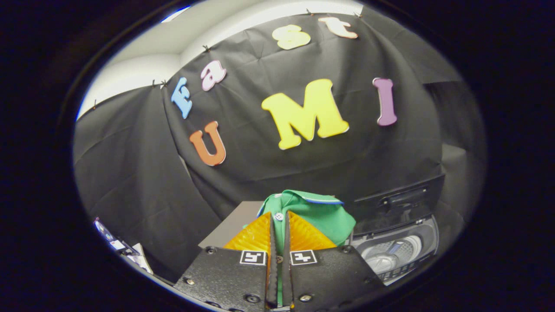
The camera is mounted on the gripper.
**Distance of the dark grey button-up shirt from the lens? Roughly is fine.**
no dark grey button-up shirt in this image

**Of the two, the spot at pixel (267,238) and the spot at pixel (342,62), which is closest to the camera?**
the spot at pixel (267,238)

**Where in the image do you see a green shirt, and how far from the camera (in cm)?**
(323,215), 14 cm

